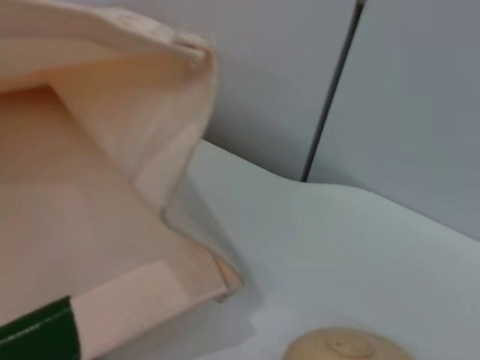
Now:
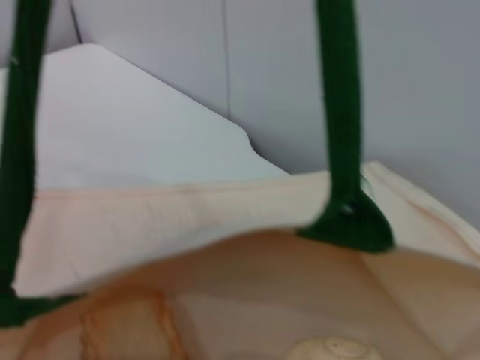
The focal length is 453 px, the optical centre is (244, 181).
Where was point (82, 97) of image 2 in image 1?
out of view
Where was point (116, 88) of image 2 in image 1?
out of view
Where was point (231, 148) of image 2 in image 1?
out of view
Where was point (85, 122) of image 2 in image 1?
out of view
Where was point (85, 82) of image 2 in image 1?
out of view
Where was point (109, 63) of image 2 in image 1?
out of view
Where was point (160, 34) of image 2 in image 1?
out of view
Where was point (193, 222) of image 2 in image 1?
out of view
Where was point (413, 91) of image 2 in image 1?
out of view
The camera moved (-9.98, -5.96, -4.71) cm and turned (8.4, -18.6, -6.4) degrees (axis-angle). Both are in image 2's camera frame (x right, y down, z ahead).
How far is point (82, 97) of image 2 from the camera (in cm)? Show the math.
Match in image 1: out of view, so can't triangulate
Depth ≈ 64.4 cm
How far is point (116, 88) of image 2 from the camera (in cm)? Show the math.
Match in image 1: out of view, so can't triangulate
Depth ≈ 66.5 cm
